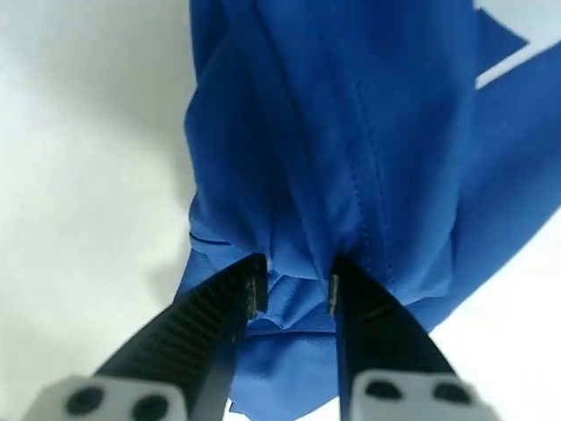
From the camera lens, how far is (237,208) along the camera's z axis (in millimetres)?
139

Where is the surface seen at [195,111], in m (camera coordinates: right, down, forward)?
(-0.027, -0.032, 0.128)

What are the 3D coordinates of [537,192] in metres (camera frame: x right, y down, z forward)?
(0.084, -0.006, 0.132)

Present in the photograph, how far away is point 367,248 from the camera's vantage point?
0.457 feet

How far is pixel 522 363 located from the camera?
0.195 metres

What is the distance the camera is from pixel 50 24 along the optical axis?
128mm

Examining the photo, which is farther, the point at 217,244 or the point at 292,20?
the point at 217,244

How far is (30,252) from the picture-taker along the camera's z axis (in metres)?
0.168

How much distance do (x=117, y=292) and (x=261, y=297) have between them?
0.269ft

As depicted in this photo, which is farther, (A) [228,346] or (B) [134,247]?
(B) [134,247]

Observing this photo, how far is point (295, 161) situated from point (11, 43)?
101mm

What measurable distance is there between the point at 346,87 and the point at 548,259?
0.115 m

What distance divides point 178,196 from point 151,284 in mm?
46

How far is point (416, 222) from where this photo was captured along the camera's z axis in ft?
0.439

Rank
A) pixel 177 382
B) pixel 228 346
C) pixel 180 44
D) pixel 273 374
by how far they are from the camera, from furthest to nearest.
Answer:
pixel 273 374 > pixel 180 44 > pixel 228 346 > pixel 177 382

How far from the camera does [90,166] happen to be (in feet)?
0.494

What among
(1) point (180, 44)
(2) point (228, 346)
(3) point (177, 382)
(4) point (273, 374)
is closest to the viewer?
(3) point (177, 382)

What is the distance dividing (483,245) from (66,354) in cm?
19.2

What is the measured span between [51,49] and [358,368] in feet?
0.440

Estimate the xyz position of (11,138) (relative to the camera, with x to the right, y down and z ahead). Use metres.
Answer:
(-0.098, -0.026, 0.145)

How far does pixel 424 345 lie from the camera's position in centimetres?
9.1

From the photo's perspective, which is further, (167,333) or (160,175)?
(160,175)

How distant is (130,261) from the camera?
170 mm
